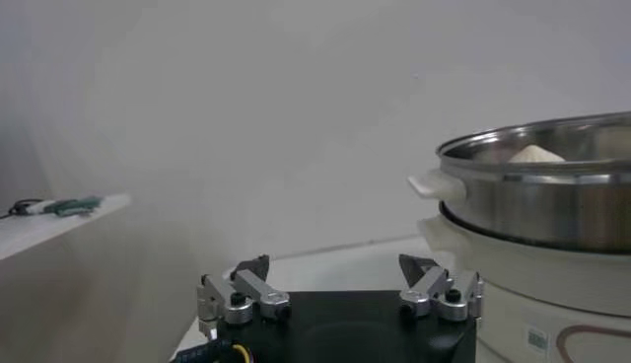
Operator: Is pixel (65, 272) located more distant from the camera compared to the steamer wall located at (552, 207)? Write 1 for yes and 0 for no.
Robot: 1
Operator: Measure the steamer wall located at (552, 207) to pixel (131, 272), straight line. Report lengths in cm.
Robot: 77.5 cm
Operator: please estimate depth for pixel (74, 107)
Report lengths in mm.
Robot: 631 mm
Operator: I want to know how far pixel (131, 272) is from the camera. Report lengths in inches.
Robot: 28.0 in
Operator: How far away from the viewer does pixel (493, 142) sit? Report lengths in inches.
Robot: 17.7 in
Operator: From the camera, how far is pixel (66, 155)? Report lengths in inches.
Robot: 25.7 in
